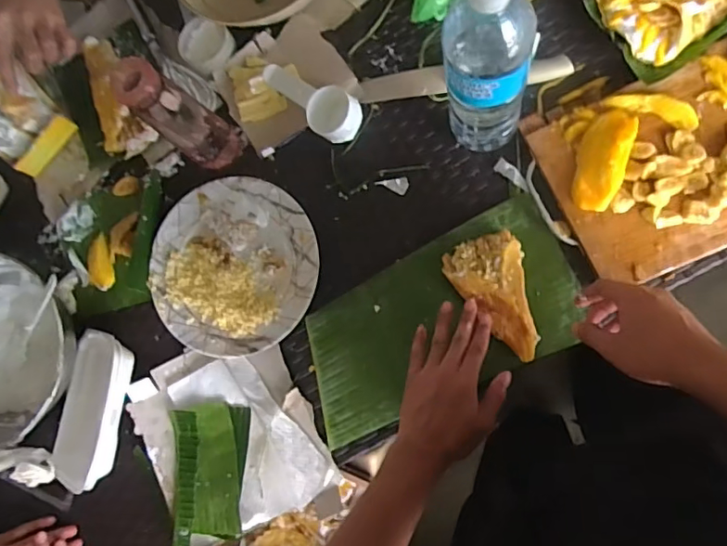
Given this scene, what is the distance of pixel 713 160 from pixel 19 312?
84.4 centimetres

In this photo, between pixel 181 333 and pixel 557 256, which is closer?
pixel 557 256

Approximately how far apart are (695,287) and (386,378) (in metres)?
0.91

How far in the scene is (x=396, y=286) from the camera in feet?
2.06

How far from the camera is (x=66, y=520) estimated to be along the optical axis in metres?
0.66

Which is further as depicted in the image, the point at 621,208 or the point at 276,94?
the point at 276,94

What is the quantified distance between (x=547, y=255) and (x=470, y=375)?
16.8cm

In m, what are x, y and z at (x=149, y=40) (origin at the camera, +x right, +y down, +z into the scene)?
(-0.283, -0.307, 0.696)

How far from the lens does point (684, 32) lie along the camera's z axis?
1.800 ft

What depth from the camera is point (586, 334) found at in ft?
1.55

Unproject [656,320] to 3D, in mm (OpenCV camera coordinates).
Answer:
(235, 38, 423)

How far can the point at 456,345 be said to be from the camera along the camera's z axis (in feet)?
1.80

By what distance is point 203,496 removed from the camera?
0.63 meters

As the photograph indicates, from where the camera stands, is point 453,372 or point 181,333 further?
point 181,333

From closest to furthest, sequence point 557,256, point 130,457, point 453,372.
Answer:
point 453,372 < point 557,256 < point 130,457

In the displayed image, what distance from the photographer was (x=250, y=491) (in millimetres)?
621

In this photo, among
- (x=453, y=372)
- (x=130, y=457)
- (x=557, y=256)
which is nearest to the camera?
(x=453, y=372)

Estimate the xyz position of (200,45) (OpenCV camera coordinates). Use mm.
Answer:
(-211, -296, 684)

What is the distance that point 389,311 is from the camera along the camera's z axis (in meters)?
0.62

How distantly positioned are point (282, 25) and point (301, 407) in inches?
19.05

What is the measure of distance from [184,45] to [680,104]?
59.5cm

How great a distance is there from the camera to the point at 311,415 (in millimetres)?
622

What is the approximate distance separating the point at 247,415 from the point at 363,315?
0.616ft
